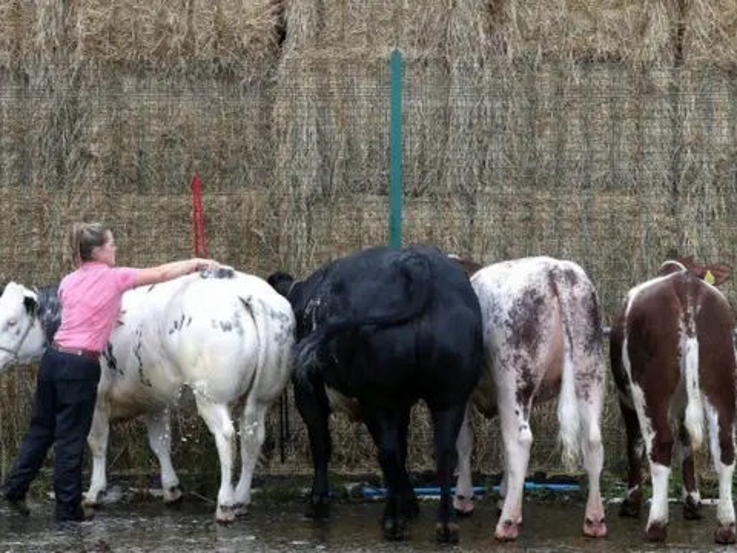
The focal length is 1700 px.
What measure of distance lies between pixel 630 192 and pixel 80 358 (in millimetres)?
4539

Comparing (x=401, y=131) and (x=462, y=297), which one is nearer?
(x=462, y=297)

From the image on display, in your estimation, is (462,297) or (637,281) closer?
(462,297)

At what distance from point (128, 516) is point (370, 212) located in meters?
3.07

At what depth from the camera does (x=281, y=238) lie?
42.2 feet

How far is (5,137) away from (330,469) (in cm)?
353

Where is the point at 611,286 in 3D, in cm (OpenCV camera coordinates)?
(183, 8, 1283)

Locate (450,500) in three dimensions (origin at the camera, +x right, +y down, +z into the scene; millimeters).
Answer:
(498, 1355, 10312)

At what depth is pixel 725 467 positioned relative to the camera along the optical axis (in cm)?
1024

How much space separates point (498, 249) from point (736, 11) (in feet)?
8.59

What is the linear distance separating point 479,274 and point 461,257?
57.1 inches

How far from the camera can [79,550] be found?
10000mm

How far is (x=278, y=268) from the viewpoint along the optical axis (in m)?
12.8

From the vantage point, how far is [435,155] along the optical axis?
12954mm

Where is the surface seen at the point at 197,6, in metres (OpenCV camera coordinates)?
(-1.32, -2.08, 13.05)

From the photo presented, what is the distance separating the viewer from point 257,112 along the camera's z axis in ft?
42.5

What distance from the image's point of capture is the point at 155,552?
9.97 m

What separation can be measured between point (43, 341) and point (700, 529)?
4.63 metres

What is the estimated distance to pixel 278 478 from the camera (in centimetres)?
1244

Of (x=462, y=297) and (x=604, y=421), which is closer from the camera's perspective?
(x=462, y=297)

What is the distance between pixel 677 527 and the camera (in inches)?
430
